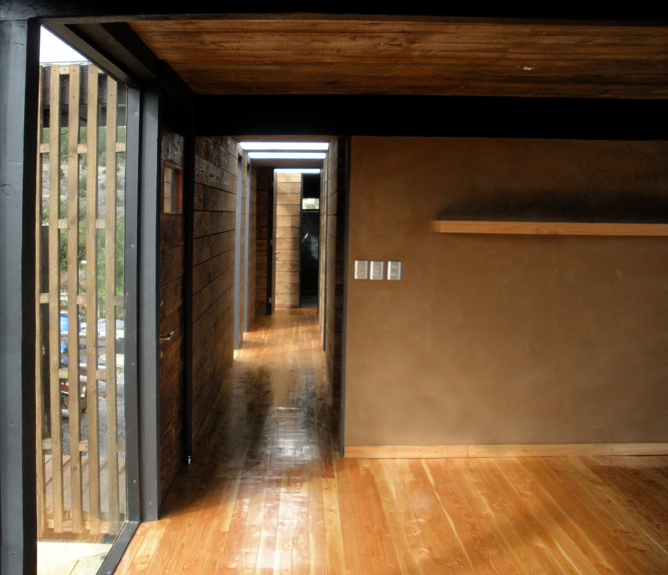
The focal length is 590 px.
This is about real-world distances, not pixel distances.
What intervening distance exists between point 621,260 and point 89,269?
3.23 meters

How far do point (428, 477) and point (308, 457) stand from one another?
2.59 ft

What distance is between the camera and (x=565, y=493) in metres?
3.42

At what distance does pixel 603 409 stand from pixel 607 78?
2150mm

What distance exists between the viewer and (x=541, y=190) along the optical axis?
12.3 feet

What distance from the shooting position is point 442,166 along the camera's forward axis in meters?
3.71

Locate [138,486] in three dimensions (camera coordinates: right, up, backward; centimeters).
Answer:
(-99, -100, -296)

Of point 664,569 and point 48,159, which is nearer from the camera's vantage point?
point 48,159

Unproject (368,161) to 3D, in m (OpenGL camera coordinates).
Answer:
(0.22, 0.79, -3.68)

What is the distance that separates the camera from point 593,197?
12.4 ft

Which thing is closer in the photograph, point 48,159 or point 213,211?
point 48,159

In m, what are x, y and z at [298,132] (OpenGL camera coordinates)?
(-0.22, 0.95, -3.59)

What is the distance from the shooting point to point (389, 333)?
3.82 metres

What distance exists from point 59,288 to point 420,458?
2559 mm

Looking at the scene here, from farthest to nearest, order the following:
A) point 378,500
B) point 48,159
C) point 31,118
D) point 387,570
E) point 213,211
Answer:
1. point 213,211
2. point 378,500
3. point 387,570
4. point 48,159
5. point 31,118

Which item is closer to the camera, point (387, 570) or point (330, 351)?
point (387, 570)

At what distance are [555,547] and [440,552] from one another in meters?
0.58

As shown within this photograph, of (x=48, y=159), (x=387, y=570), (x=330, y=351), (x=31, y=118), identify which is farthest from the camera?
(x=330, y=351)

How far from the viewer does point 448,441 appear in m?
3.92

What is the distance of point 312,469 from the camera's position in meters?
3.67

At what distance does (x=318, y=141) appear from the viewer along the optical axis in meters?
5.90

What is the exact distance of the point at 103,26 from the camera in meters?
2.03

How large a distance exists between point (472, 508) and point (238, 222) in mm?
4519
